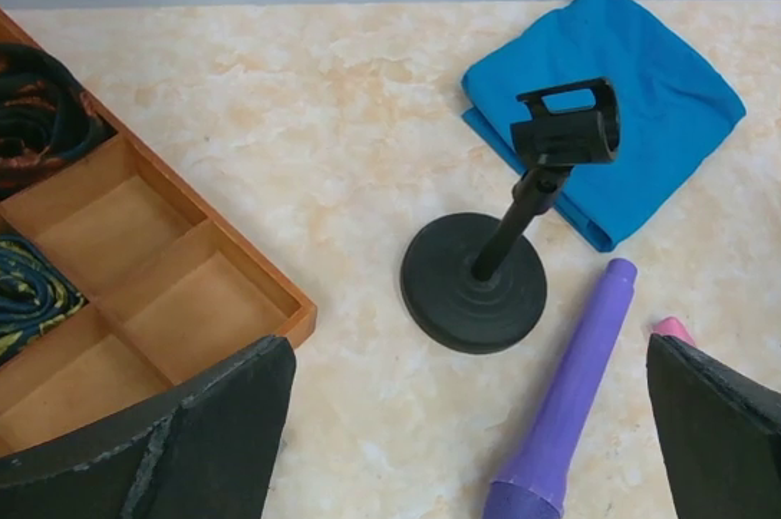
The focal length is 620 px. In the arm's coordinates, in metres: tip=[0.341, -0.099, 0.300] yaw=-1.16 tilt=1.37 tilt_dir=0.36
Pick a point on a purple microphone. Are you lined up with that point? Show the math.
Purple microphone: at (572, 400)
Spot straight below the gripper: (357, 503)
Gap right in the image ≈ 0.136 m
Gap up in the image ≈ 0.066 m
Image right, in the arm's axes = (cos(yaw), sin(yaw)) = (cos(-1.16), sin(-1.16)) = (0.399, -0.917)
Image up, in the arm's axes = (-sin(yaw), cos(yaw)) = (0.917, 0.399)
Move = gap right × image right + gap up × image up = 0.136 × (0.399, -0.917) + 0.066 × (0.917, 0.399) = (0.115, -0.098) m
Target = tip + move = (0.341, -0.099) + (0.115, -0.098) = (0.456, -0.197) m
Distance to move = √(0.115² + (-0.098)²) = 0.151 m
Lined up (within 0.02 m)? 0.151 ≥ 0.02, so no
